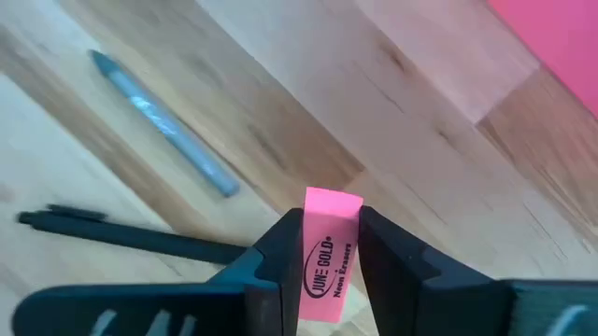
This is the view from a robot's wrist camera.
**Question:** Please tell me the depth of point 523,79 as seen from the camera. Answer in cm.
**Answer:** About 11.9 centimeters from the camera.

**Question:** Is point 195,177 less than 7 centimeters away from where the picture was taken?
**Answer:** no

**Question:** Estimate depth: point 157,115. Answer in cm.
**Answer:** 13.4 centimeters from the camera.

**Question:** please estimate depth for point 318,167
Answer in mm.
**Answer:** The depth is 133 millimeters.

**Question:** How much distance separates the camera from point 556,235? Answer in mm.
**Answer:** Somewhere near 130 millimeters.

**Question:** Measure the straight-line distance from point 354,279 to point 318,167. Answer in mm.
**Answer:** About 56 millimeters, straight-line.

